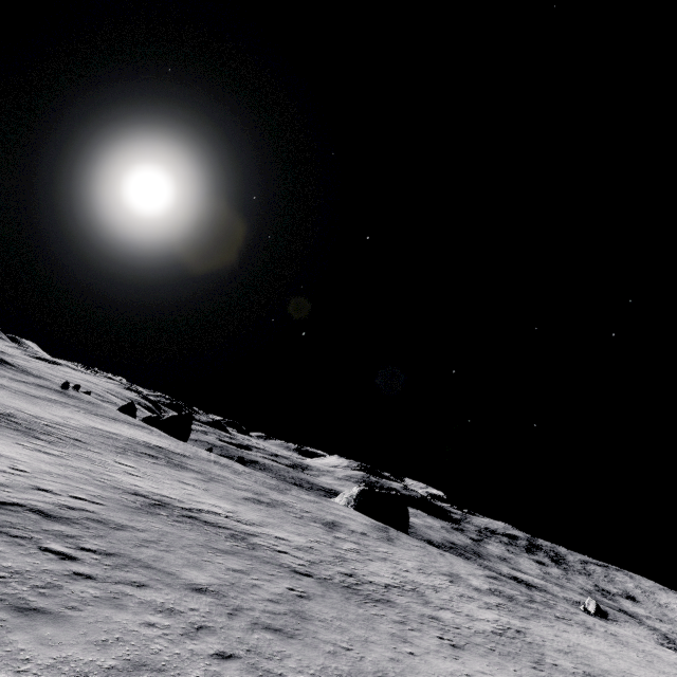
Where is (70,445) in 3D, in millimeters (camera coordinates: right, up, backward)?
(-19458, -7791, -24562)

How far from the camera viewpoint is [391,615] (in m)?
14.3

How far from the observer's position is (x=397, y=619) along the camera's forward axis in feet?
46.0

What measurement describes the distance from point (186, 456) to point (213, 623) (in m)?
39.4

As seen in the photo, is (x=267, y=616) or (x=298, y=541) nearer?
(x=267, y=616)

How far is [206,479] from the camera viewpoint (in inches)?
1275

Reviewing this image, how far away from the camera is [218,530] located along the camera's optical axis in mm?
17156

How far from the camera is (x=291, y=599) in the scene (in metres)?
12.0

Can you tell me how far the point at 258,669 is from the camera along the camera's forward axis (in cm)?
743

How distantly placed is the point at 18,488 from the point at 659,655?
43.8 meters

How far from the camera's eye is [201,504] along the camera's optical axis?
2173 cm

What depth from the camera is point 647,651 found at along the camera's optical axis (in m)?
26.4

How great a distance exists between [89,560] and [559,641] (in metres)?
25.7

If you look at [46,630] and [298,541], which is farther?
[298,541]

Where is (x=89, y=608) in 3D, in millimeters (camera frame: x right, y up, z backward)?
(-5338, -5792, -7254)

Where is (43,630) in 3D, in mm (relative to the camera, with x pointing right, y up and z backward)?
(-5337, -5299, -6133)

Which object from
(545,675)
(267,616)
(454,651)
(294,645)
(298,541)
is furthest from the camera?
(298,541)

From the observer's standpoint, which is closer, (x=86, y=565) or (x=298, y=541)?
(x=86, y=565)

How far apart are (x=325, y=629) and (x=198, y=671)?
5269mm

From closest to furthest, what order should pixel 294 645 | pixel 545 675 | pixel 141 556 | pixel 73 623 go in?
1. pixel 73 623
2. pixel 294 645
3. pixel 141 556
4. pixel 545 675

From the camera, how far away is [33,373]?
2746 inches

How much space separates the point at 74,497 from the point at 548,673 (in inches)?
837

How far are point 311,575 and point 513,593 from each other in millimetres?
26474
